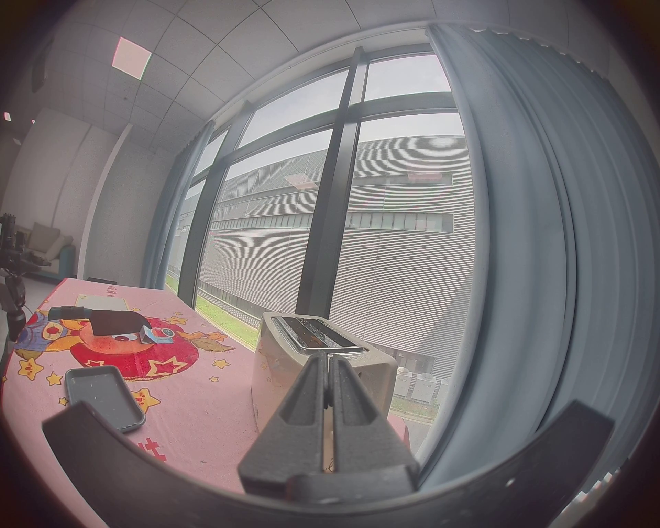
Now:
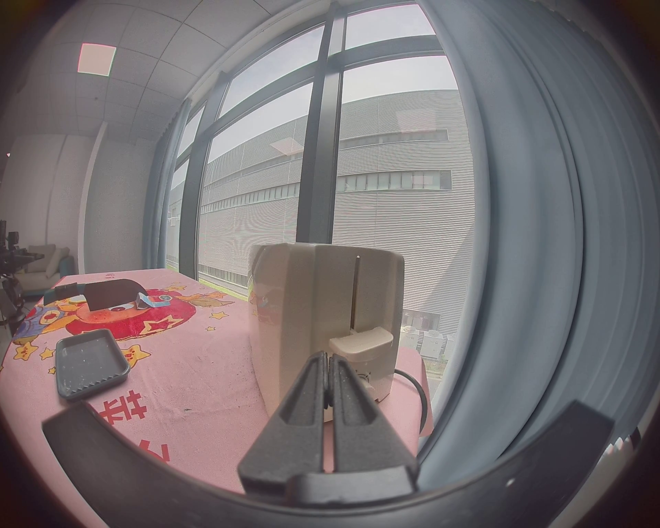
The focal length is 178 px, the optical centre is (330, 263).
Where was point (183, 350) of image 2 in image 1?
[190, 401]
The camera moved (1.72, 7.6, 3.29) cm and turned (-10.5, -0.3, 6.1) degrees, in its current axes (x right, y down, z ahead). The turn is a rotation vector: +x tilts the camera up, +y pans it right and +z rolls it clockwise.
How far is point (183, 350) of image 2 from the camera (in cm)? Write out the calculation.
In image 1: (190, 401)
Lens distortion: too large to triangulate
Depth by eye ≈ 19.7 cm
